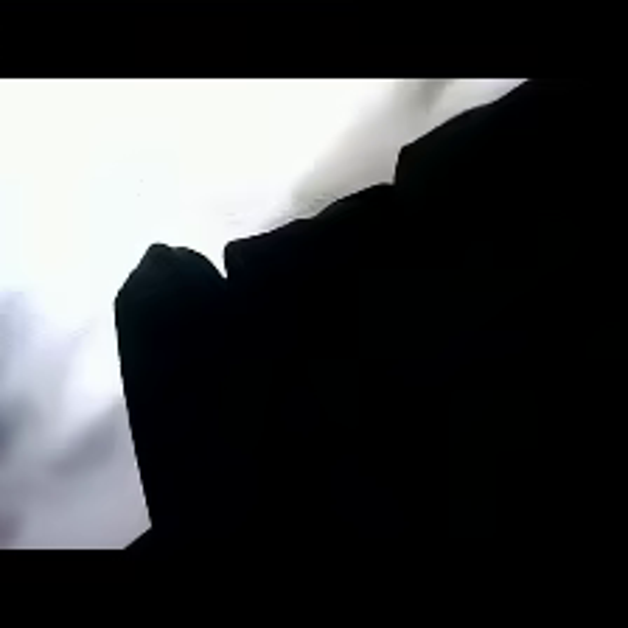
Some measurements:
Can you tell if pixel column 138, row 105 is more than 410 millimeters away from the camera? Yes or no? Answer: No.
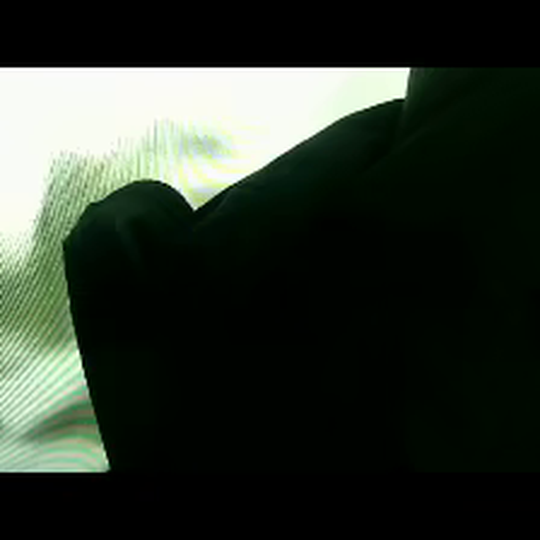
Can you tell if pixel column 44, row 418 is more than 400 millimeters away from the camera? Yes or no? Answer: No.
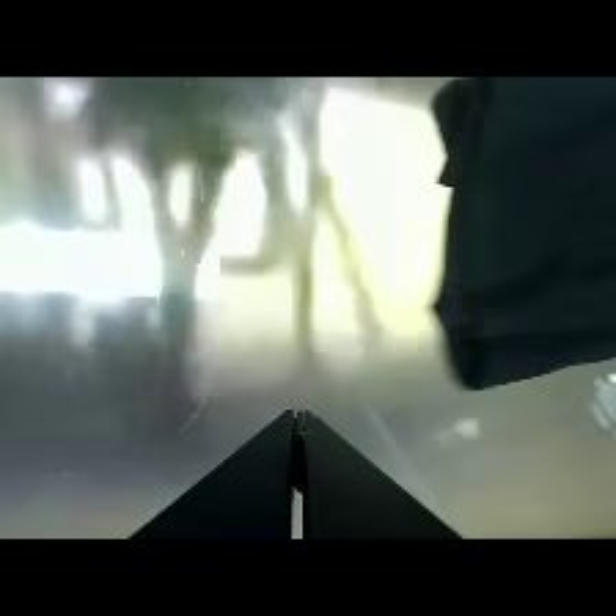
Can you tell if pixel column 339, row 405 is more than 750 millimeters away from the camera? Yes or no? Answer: No.
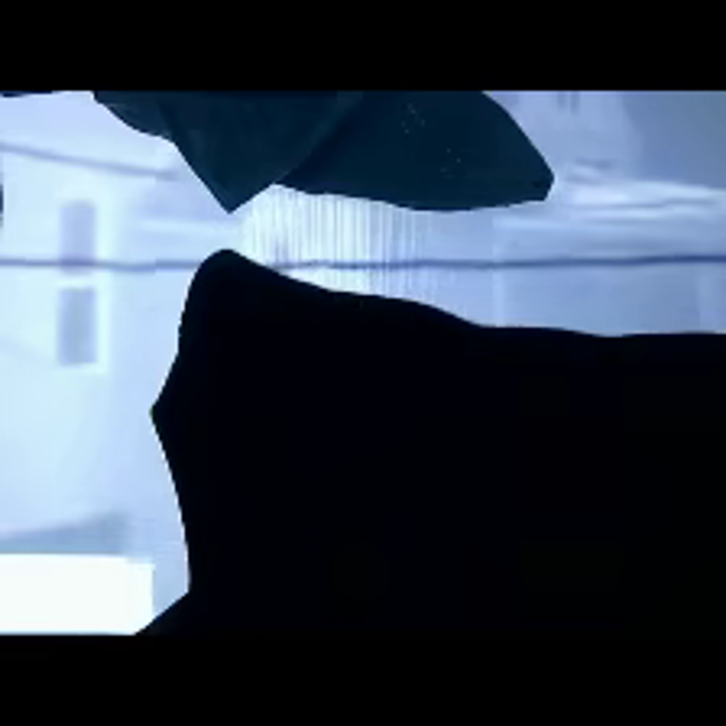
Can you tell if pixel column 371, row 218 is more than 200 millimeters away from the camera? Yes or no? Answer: Yes.
